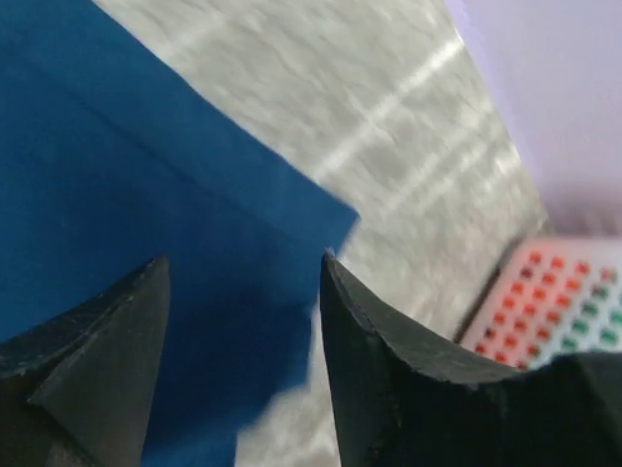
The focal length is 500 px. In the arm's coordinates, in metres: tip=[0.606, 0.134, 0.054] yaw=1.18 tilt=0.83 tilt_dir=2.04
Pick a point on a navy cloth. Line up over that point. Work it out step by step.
Navy cloth: pixel (29, 156)
Going straight down, the gripper lands at: (192, 239)
Offset right in the picture ≈ -0.050 m
Offset up in the picture ≈ 0.035 m
Picture right, in the arm's axes = (cos(yaw), sin(yaw)) = (cos(1.18), sin(1.18)) = (0.381, 0.925)
Picture up, in the arm's axes = (-sin(yaw), cos(yaw)) = (-0.925, 0.381)
Move = offset right · picture right + offset up · picture up = -0.050 · (0.381, 0.925) + 0.035 · (-0.925, 0.381) = (-0.051, -0.033) m
Target = tip + move = (0.606, 0.134) + (-0.051, -0.033) = (0.555, 0.101) m
Length of the move = √((-0.051)² + (-0.033)²) = 0.061 m
Lined up to begin with (within 0.02 m)? 0.061 ≥ 0.02, so no
